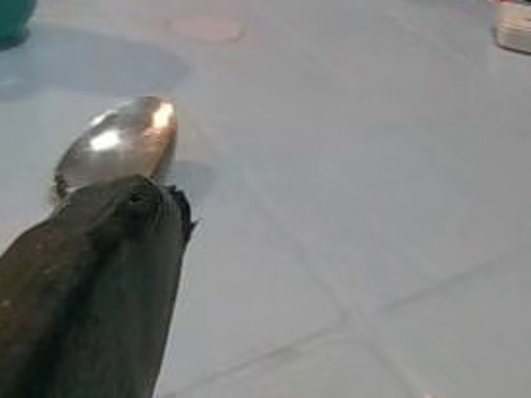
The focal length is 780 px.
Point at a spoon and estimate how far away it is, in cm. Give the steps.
Location: (112, 145)
Edges: (62, 157), (175, 135)
Apparent span = sqrt((175 - 62)**2 + (157 - 135)**2) = 115 px
Physical span ~ 4.3 cm
Distance = focal length * physical span / apparent span = 780 * 4.3 / 115 = 29.2 cm
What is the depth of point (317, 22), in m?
0.552
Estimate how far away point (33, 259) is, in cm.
7.3
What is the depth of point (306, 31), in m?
0.529
